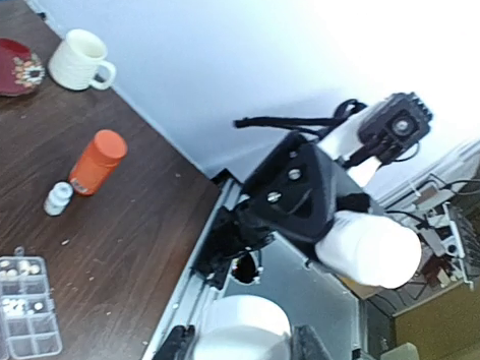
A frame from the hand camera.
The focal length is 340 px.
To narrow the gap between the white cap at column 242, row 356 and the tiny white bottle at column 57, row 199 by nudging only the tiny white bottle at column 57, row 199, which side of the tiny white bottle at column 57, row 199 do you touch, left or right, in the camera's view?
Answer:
Left
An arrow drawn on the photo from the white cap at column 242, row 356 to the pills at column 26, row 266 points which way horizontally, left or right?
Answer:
Left
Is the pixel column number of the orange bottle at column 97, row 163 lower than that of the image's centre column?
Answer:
Yes
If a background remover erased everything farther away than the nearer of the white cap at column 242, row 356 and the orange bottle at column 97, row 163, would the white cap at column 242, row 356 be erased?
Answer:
No
